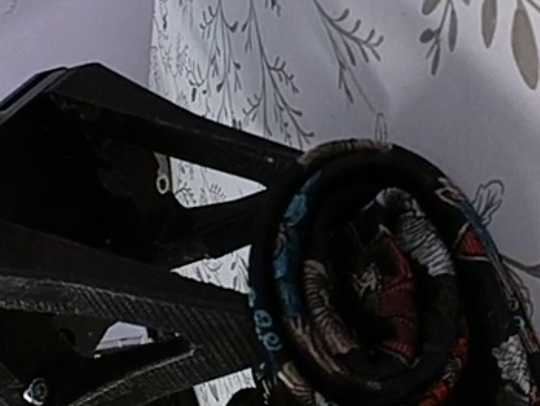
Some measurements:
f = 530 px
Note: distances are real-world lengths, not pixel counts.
the spot at (488, 43) distance from the spot at (204, 170):
8.1 in
the spot at (526, 138) distance from the spot at (128, 51):
18.3 in
the spot at (354, 128) distance from the spot at (250, 14):
3.4 in
depth to the spot at (128, 51):
19.2 in
